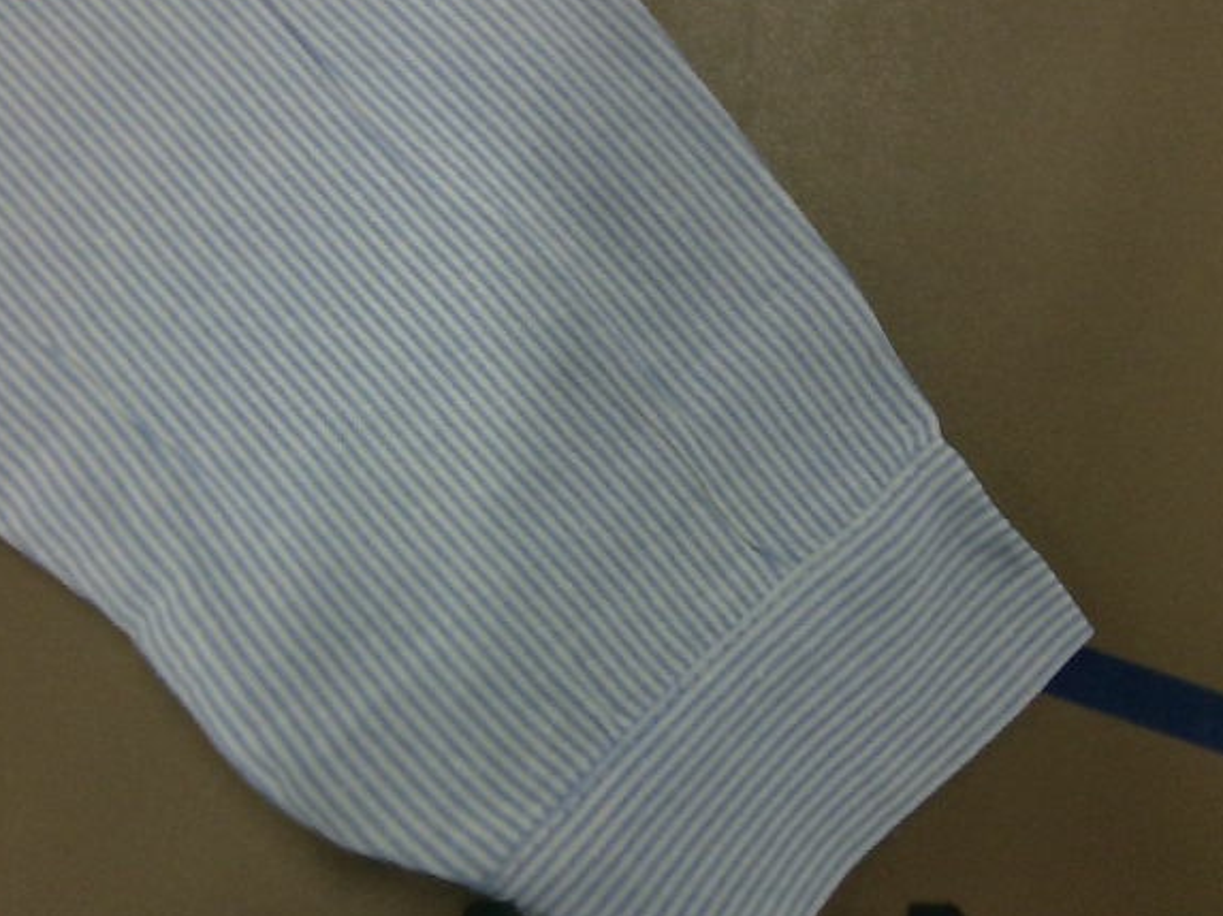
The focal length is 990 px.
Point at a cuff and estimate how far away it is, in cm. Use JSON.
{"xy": [901, 645], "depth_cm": 16.9}
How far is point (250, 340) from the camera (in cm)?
16.9
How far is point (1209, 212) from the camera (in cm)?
18.2
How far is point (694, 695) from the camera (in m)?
0.17
